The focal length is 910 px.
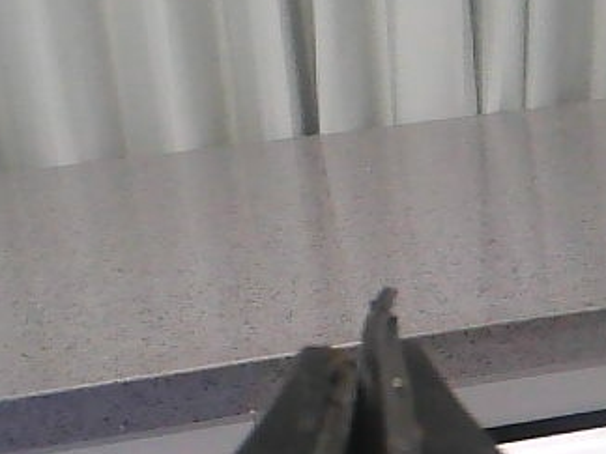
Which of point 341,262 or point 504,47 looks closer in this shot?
point 341,262

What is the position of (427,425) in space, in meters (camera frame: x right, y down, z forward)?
(0.013, 0.020, 0.095)

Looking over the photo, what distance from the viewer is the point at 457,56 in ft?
3.929

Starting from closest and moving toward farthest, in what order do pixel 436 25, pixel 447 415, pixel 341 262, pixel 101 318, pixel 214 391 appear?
pixel 447 415
pixel 214 391
pixel 101 318
pixel 341 262
pixel 436 25

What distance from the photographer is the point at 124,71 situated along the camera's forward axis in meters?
1.196

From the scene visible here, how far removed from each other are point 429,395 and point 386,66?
114.5 centimetres

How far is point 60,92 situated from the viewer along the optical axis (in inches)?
45.96

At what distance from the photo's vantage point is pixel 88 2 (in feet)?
3.809

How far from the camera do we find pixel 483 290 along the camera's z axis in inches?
26.81

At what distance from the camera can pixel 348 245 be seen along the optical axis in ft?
2.657

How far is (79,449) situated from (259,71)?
0.677 m

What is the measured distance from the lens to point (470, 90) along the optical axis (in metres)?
1.223

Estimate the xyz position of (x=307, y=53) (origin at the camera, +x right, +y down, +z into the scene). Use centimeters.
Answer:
(0.6, -23.3, 122.0)

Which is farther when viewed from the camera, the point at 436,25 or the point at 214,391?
the point at 436,25

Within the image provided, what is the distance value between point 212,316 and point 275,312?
49mm

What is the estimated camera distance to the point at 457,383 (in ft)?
2.082

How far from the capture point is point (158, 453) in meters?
0.638

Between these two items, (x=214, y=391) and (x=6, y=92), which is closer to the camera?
(x=214, y=391)

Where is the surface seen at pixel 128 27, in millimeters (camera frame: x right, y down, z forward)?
(-221, -254, 1170)

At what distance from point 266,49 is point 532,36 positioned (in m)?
0.356

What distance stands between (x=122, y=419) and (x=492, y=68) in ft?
2.564

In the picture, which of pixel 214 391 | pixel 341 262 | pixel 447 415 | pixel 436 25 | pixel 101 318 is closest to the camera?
pixel 447 415

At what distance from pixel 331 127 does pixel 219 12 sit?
21.1cm
